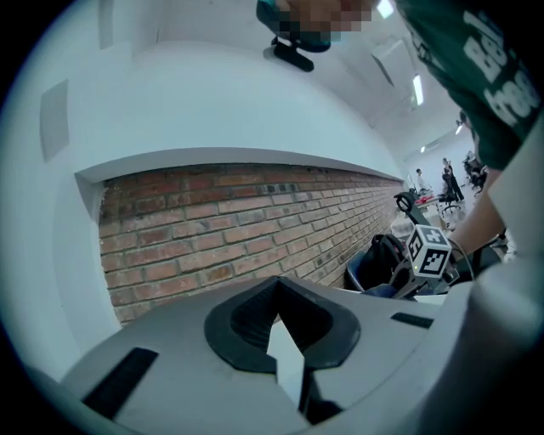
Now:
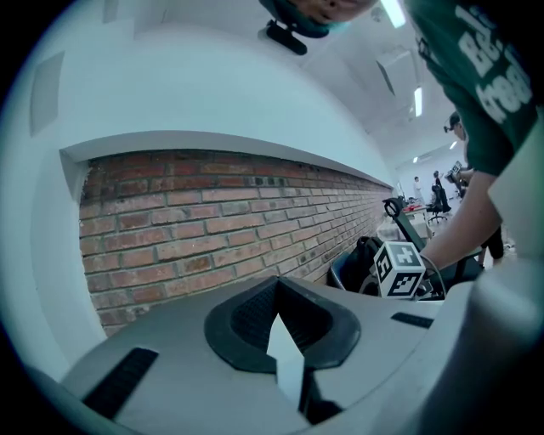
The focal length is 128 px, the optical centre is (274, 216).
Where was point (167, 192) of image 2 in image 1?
[185, 207]
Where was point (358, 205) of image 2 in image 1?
[370, 202]
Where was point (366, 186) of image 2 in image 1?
[376, 182]
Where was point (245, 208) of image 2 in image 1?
[260, 216]
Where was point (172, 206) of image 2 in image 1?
[191, 219]
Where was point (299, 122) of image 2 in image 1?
[304, 127]
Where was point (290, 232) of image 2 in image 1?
[305, 236]
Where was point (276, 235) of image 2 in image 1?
[292, 240]
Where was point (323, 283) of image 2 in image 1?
[340, 284]
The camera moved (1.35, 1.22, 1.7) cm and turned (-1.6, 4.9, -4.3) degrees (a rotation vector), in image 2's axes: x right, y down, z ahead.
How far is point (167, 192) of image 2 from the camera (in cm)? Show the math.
In image 1: (185, 207)
Lens distortion: too large to triangulate
Depth by eye ≈ 36.7 cm
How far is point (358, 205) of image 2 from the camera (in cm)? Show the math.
In image 1: (370, 202)
Lens distortion: too large to triangulate
Depth by eye ≈ 119.3 cm
